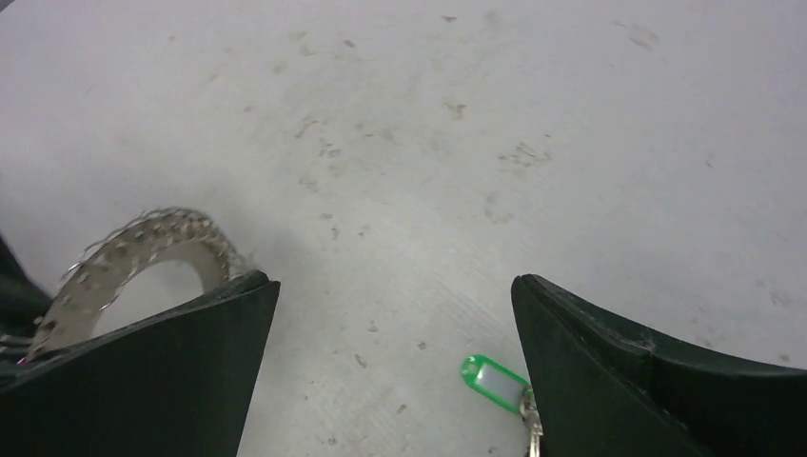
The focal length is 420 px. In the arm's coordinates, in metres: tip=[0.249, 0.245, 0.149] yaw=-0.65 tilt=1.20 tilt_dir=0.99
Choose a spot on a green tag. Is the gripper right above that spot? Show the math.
Green tag: pixel (488, 378)
Where the gripper would land: (434, 320)
Gap right in the image ≈ 0.035 m
Gap up in the image ≈ -0.038 m
Image right, in the arm's axes = (cos(yaw), sin(yaw)) = (cos(-0.65), sin(-0.65)) = (0.796, -0.605)
Image up, in the arm's axes = (-sin(yaw), cos(yaw)) = (0.605, 0.796)
Move = gap right * image right + gap up * image up = 0.035 * (0.796, -0.605) + (-0.038) * (0.605, 0.796) = (0.005, -0.051) m
Target = tip + move = (0.249, 0.245) + (0.005, -0.051) = (0.254, 0.194) m
Distance to move = sqrt(0.005^2 + (-0.051)^2) = 0.051 m
Lined up (within 0.02 m)? 0.051 >= 0.02, so no
